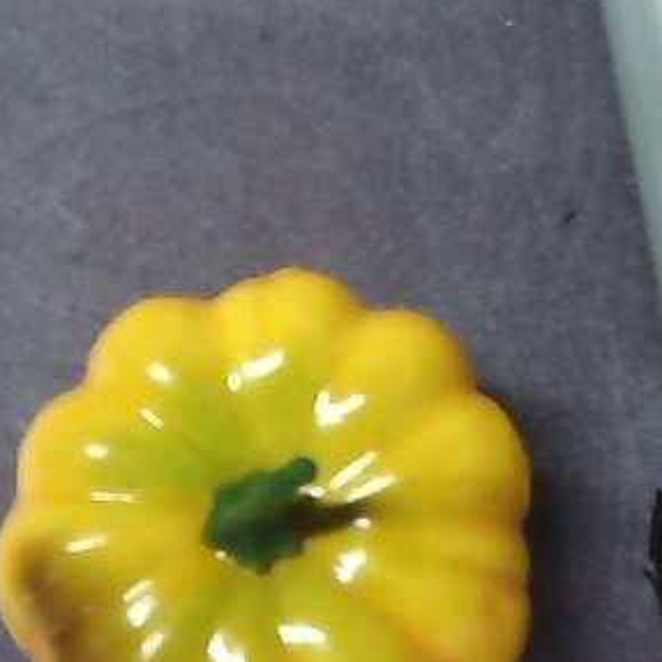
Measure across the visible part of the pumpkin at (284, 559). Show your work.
Real size ≈ 7.2 cm
Edge pixels: (21, 452), (518, 655)
Size in the image = √((518 - 21)² + (655 - 452)²) = 537 px
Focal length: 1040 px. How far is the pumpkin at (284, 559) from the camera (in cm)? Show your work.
Distance = focal length · real size / size in the image = 1040 · 7.2 / 537 = 13.9 cm
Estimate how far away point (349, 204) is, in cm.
20.8
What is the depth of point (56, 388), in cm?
19.8
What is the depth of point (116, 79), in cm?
21.7
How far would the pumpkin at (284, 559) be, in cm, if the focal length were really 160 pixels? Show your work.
Distance = focal length · real size / size in the image = 160 · 7.2 / 537 = 2.1 cm
